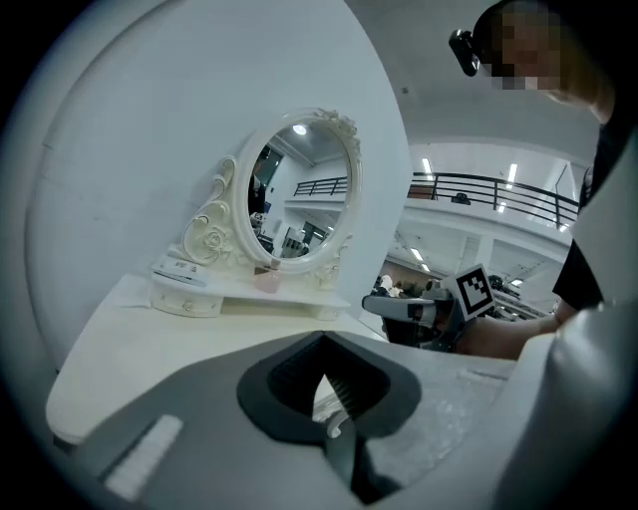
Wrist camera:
The depth at the bottle seen at (267, 281) is 44.8 cm.
Out of pixel (200, 307) and pixel (261, 292), closest to the camera is pixel (200, 307).
The range from the camera to pixel (377, 302) is 20.0 cm.
Looking through the camera, pixel (375, 221) is about 89.7 cm away.
The real-world distance between the bottle seen at (267, 281) and pixel (261, 292) is approximately 3.8 cm.
The range from the camera to pixel (262, 315) is 46.7 cm.
